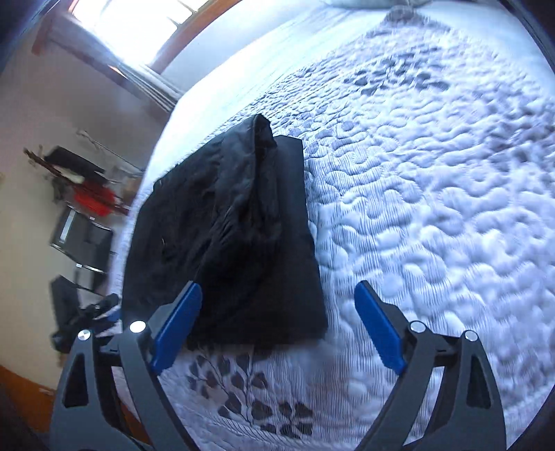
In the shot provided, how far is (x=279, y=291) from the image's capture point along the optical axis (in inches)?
6.24

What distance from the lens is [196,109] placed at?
786 mm

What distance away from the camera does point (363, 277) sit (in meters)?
0.143

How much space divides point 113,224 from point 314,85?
2.430m

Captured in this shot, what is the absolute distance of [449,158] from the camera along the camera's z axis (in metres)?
0.127

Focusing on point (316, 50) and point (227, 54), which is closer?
point (316, 50)

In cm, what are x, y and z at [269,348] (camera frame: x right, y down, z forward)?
(-0.8, 10.5, 16.4)

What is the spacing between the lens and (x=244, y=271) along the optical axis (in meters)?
0.166

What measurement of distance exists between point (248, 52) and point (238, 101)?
1.908ft

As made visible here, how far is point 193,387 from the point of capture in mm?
196

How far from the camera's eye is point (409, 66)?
18.9cm

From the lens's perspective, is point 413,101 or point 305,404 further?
point 413,101

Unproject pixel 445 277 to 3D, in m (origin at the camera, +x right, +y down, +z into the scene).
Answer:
(0.108, 0.032, 0.104)

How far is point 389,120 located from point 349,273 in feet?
0.534

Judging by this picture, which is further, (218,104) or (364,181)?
(218,104)

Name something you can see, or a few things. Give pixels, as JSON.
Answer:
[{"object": "pants", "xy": [225, 236]}, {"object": "chair", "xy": [83, 239]}]

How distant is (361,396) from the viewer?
10.9 centimetres

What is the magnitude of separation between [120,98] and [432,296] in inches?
104.78
